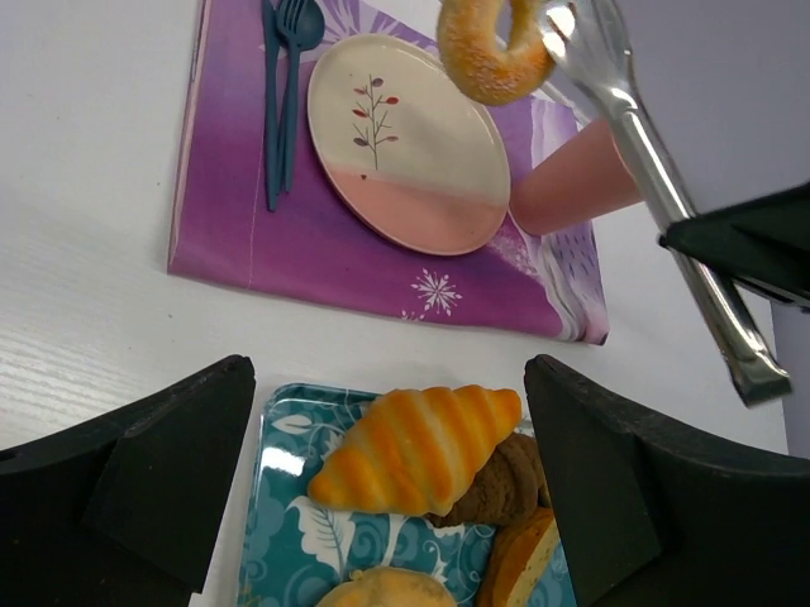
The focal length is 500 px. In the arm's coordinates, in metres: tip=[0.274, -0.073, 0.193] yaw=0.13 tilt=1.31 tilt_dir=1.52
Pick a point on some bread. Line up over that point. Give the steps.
Bread: pixel (414, 454)
Going straight down, the gripper lands at: (228, 431)
Offset right in the picture ≈ 0.093 m
Offset up in the picture ≈ -0.013 m
Picture right, in the arm's axes = (cos(yaw), sin(yaw)) = (cos(0.13), sin(0.13)) = (0.992, 0.130)
Picture up, in the arm's axes = (-sin(yaw), cos(yaw)) = (-0.130, 0.992)
Move = offset right × picture right + offset up × picture up = 0.093 × (0.992, 0.130) + (-0.013) × (-0.130, 0.992) = (0.094, -0.001) m
Target = tip + move = (0.274, -0.073) + (0.094, -0.001) = (0.368, -0.074) m
Length of the move = √(0.094² + (-0.001)²) = 0.094 m
Lined up before the move (within 0.02 m)? 0.094 ≥ 0.02, so no
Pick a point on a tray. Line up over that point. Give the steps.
Tray: pixel (301, 549)
Going straight down, the gripper lands at: (228, 431)
Offset right in the picture ≈ 0.052 m
Offset up in the picture ≈ -0.065 m
Picture right, in the arm's axes = (cos(yaw), sin(yaw)) = (cos(0.13), sin(0.13)) = (0.992, 0.130)
Picture up, in the arm's axes = (-sin(yaw), cos(yaw)) = (-0.130, 0.992)
Move = offset right × picture right + offset up × picture up = 0.052 × (0.992, 0.130) + (-0.065) × (-0.130, 0.992) = (0.060, -0.058) m
Target = tip + move = (0.274, -0.073) + (0.060, -0.058) = (0.334, -0.131) m
Length of the move = √(0.060² + (-0.058)²) = 0.083 m
Lined up before the move (within 0.02 m)? 0.083 ≥ 0.02, so no
